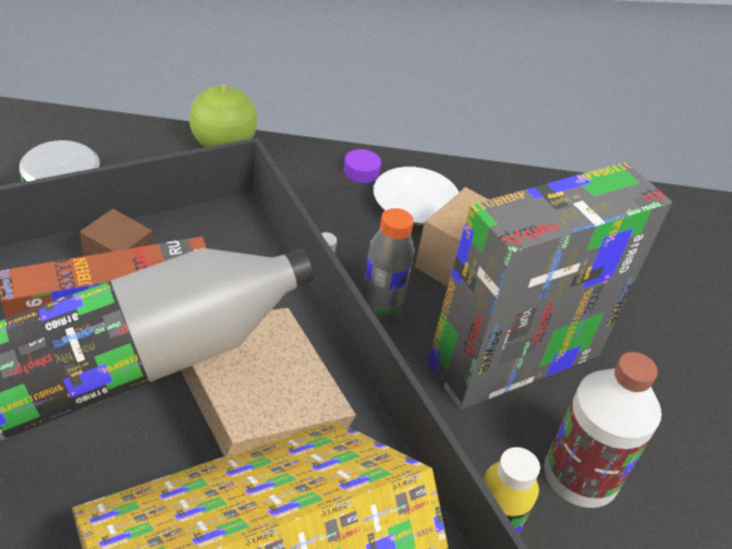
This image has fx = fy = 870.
Q1. The bowl at [414, 192] and the bottle at [604, 431]: which of them is farther from the lens?
A. the bottle
B. the bowl
A1. B.

Q2. between point [531, 358] and point [541, 249] which is further from camera
A. point [541, 249]
B. point [531, 358]
A2. B.

Q3. Say which is more distant from the camera: point [173, 309] or point [671, 390].
A. point [671, 390]
B. point [173, 309]
A3. A.

Q4. What's the distance from my viewpoint to point [339, 157]?
A. 171.4 centimetres
B. 108.1 centimetres
A4. B.

Q5. Based on this photo, what's the distance between the bottle at [604, 431] and the bowl at [414, 192]?
A. 43.6 centimetres
B. 30.2 centimetres
A5. A.

